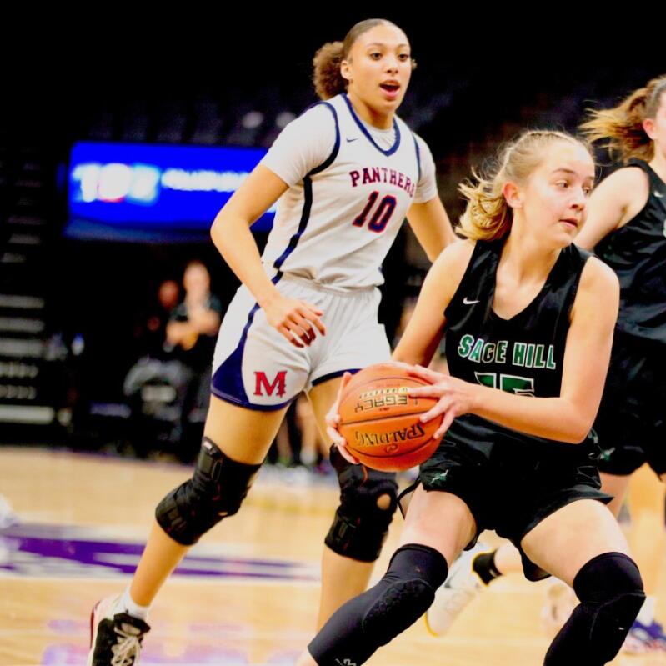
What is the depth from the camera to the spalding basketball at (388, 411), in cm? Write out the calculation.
Edges: (388, 363), (388, 471)
Actual size across the view ≈ 26.1 cm
Size in pixels = 471 - 363 = 108 px
Focal length ≈ 2580 px
Depth = focal length * actual size / size in pixels = 2580 * 26.1 / 108 = 623.5 cm
